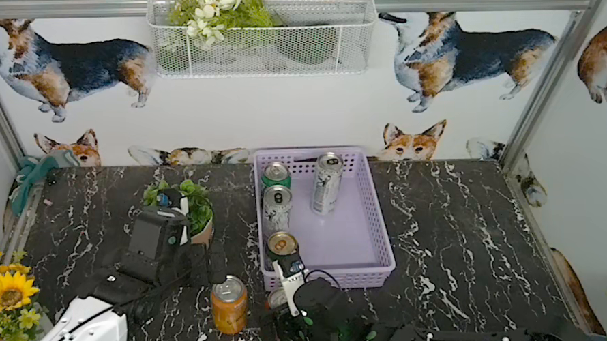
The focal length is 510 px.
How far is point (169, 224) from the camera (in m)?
0.635
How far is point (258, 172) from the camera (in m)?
1.120
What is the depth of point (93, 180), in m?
1.227
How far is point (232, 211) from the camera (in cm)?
116.0
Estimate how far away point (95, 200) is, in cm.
118.2
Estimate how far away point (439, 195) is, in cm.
118.8
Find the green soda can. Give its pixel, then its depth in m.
(275, 172), 1.074 m
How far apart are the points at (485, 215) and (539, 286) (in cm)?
19.1
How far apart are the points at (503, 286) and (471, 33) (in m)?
0.513
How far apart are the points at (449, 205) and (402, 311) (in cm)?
31.8
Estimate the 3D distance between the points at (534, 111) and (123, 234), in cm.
95.4
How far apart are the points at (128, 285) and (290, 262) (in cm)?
27.9
